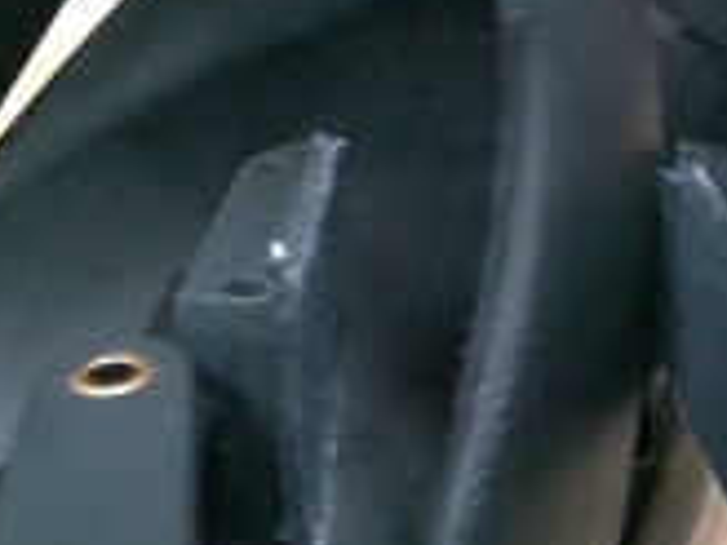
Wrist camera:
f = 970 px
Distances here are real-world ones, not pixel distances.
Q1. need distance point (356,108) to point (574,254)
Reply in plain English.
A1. The distance separating point (356,108) and point (574,254) is roughly 9.4 cm.

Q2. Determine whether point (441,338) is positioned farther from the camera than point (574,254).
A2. yes

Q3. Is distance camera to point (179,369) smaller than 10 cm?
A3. yes

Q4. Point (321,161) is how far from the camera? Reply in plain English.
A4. Looking through the camera, point (321,161) is about 9.4 cm away.

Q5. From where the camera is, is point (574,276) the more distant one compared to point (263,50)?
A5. no

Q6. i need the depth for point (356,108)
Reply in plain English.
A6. The camera's distance to point (356,108) comes out to 16.9 cm.

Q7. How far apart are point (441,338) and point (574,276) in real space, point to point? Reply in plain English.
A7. Straight-line distance, point (441,338) to point (574,276): 5.4 cm.

